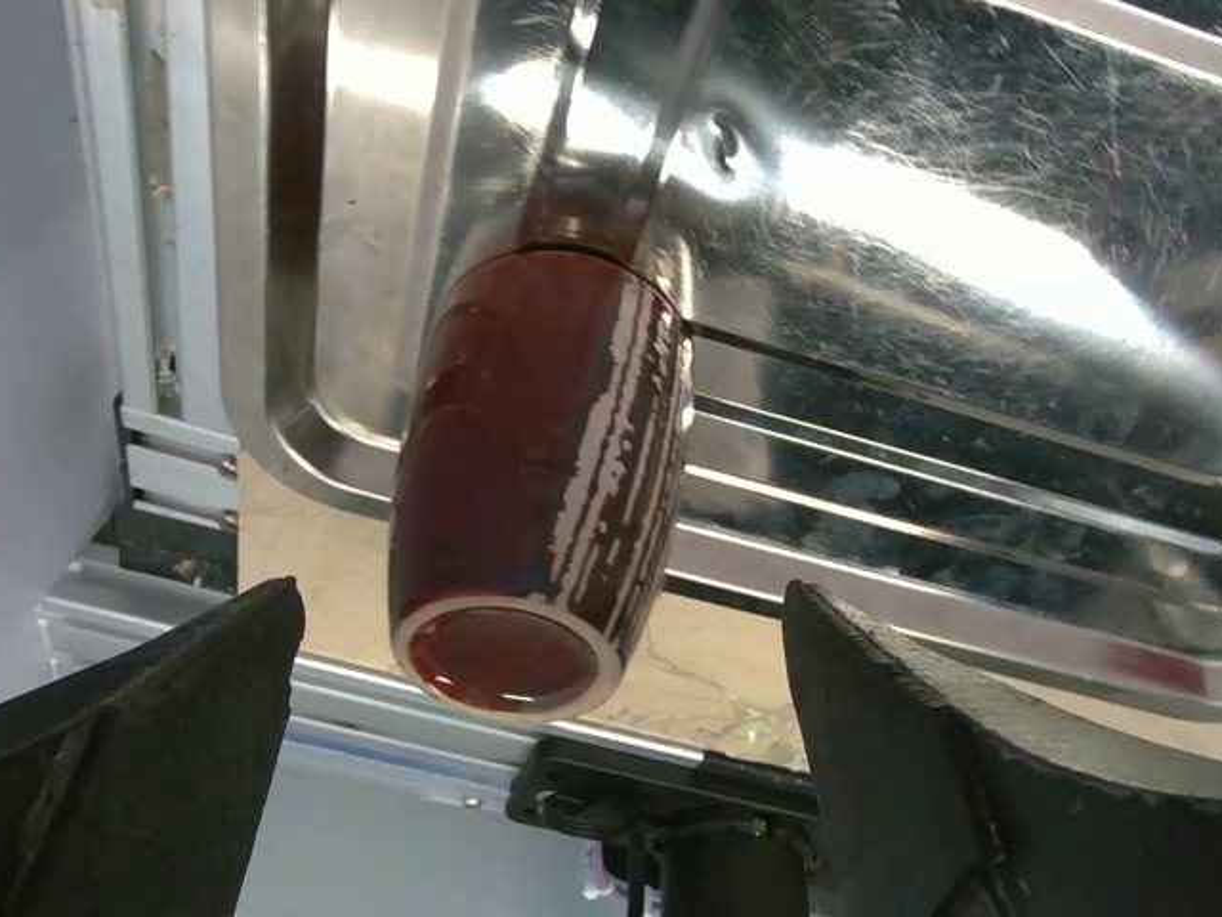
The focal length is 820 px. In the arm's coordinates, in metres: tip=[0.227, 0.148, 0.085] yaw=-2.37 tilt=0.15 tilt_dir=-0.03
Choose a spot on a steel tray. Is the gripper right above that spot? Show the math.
Steel tray: at (1009, 228)
Where the gripper would land: (541, 600)
Offset right in the picture ≈ 0.089 m
Offset up in the picture ≈ 0.042 m
Picture right, in the arm's axes = (cos(yaw), sin(yaw)) = (cos(-2.37), sin(-2.37)) = (-0.717, -0.697)
Picture up, in the arm's axes = (-sin(yaw), cos(yaw)) = (0.697, -0.717)
Move = offset right × picture right + offset up × picture up = 0.089 × (-0.717, -0.697) + 0.042 × (0.697, -0.717) = (-0.035, -0.092) m
New position = tip + move = (0.227, 0.148) + (-0.035, -0.092) = (0.192, 0.056) m
Length of the move = √((-0.035)² + (-0.092)²) = 0.098 m
Lined up (within 0.02 m)? 0.098 ≥ 0.02, so no
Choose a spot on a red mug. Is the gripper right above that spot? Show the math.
Red mug: at (541, 459)
Where the gripper would land: (541, 600)
Offset right in the picture ≈ -0.002 m
Offset up in the picture ≈ 0.021 m
Picture right, in the arm's axes = (cos(yaw), sin(yaw)) = (cos(-2.37), sin(-2.37)) = (-0.717, -0.697)
Picture up, in the arm's axes = (-sin(yaw), cos(yaw)) = (0.697, -0.717)
Move = offset right × picture right + offset up × picture up = -0.002 × (-0.717, -0.697) + 0.021 × (0.697, -0.717) = (0.016, -0.014) m
New position = tip + move = (0.227, 0.148) + (0.016, -0.014) = (0.243, 0.134) m
Length of the move = √(0.016² + (-0.014)²) = 0.021 m
Lined up (within 0.02 m)? 0.021 ≥ 0.02, so no
